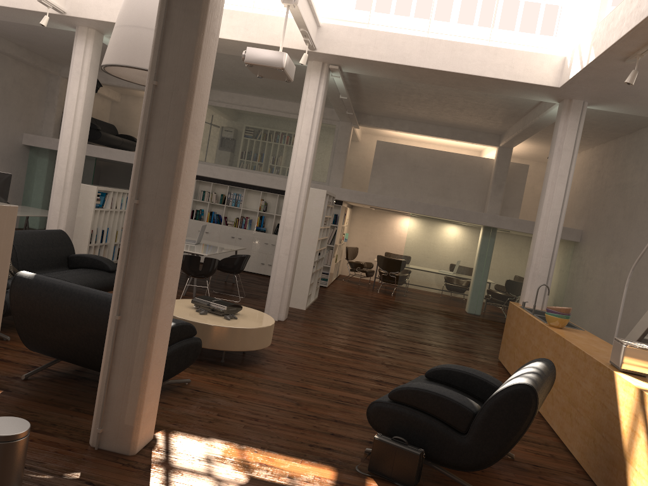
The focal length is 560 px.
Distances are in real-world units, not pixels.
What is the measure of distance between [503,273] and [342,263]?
6443mm

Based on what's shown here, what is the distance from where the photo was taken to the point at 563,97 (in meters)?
10.0

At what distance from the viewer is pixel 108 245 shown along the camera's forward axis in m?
13.1

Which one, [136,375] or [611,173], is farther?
[611,173]

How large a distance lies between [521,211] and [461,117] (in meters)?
6.72

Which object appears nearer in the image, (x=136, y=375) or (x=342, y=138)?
(x=136, y=375)

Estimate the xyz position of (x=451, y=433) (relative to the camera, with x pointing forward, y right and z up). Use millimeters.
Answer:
(4984, 1132, -1689)

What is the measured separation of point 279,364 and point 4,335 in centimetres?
350

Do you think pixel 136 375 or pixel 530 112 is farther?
pixel 530 112

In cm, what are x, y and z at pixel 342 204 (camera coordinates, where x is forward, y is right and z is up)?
(1692, 56, 117)

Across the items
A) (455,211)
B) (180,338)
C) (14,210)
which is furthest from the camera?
(455,211)

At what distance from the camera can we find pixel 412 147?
1727 cm

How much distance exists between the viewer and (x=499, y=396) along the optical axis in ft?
15.7

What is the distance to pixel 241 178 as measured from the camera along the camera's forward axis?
54.1 ft

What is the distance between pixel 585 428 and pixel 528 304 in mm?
4346

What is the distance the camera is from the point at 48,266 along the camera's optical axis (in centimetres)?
903

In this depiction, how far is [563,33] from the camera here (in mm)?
10444

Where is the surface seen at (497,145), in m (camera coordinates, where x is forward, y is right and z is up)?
(16.45, 5.09, 2.85)

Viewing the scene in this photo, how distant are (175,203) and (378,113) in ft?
41.8

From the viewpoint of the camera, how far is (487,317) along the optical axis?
1616 cm

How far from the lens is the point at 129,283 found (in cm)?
454

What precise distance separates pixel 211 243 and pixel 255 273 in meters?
3.28

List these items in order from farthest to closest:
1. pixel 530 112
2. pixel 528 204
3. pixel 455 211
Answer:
pixel 528 204, pixel 455 211, pixel 530 112
